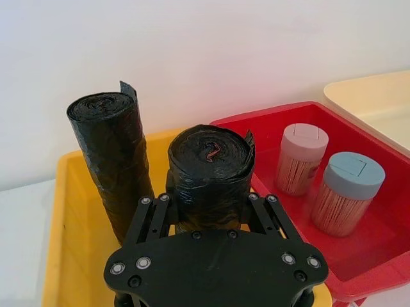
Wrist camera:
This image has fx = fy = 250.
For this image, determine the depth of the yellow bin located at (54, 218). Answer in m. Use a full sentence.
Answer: The camera sees the yellow bin located at (54, 218) at a depth of 0.250 meters.
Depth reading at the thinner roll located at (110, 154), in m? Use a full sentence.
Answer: The estimated depth of the thinner roll located at (110, 154) from the camera is 0.196 meters.
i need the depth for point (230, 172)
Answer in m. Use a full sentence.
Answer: The estimated depth of point (230, 172) from the camera is 0.139 meters.
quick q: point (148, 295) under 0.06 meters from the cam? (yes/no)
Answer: no
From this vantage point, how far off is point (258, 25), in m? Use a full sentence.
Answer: Along the camera's viewing axis, point (258, 25) is 0.365 meters out.
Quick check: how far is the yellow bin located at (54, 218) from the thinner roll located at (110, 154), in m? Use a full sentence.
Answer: The actual distance between the yellow bin located at (54, 218) and the thinner roll located at (110, 154) is close to 0.113 meters.
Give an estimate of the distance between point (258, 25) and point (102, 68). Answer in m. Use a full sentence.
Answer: The direct distance between point (258, 25) and point (102, 68) works out to 0.227 meters.
